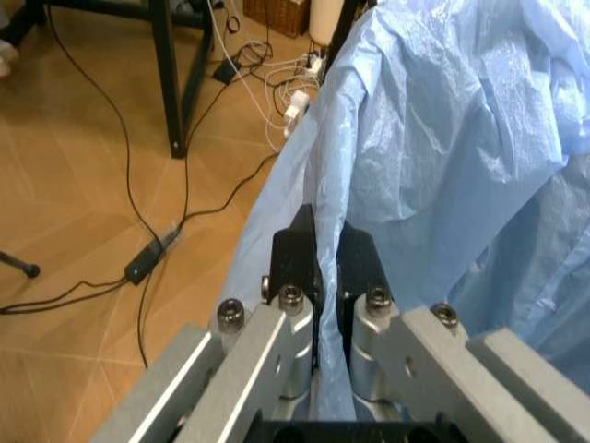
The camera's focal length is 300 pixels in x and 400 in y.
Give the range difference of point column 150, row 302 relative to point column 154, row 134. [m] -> -0.37 meters
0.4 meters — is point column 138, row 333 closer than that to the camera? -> no
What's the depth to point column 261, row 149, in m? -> 1.35 meters
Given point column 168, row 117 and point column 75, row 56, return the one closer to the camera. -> point column 168, row 117
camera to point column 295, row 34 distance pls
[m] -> 1.91 meters
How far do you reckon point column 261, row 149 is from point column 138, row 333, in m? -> 0.75 meters
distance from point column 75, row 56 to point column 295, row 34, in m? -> 1.23 meters
